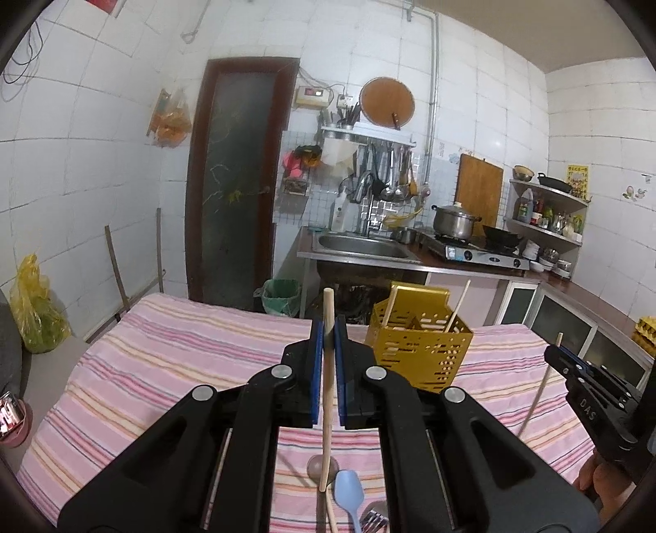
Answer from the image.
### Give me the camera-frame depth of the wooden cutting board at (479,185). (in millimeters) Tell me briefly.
1560 millimetres or so.

